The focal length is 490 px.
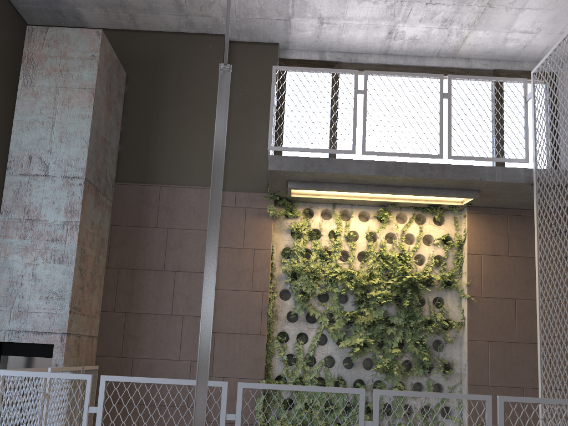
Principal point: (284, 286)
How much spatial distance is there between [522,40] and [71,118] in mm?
5281

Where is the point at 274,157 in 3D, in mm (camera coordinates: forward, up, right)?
(5002, 1327, -94)

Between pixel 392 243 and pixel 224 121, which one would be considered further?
pixel 392 243

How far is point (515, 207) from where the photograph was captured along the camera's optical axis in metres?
5.74

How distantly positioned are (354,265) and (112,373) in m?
3.04

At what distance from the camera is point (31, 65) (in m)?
5.08

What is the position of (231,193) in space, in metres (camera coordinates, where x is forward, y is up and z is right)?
(5.84, 1.11, -0.63)

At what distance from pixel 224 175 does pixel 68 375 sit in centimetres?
323

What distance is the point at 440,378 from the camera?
5662 mm

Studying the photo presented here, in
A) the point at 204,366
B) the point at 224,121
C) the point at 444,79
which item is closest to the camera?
the point at 204,366

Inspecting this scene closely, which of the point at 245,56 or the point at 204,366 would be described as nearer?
the point at 204,366

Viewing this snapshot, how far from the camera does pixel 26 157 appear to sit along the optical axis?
493 centimetres

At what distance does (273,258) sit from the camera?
5852 millimetres

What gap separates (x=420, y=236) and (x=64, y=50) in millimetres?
4448

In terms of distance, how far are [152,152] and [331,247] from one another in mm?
2417

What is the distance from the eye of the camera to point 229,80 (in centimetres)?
259

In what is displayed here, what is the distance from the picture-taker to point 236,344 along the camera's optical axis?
5575 millimetres

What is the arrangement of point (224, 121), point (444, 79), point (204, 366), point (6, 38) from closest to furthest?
point (204, 366), point (224, 121), point (6, 38), point (444, 79)

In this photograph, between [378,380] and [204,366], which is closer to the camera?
[204,366]

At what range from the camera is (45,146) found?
16.2 feet

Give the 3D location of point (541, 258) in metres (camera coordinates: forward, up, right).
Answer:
(5.69, 0.32, 3.01)

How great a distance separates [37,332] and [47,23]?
3.95 meters

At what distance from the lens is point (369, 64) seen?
20.6 feet
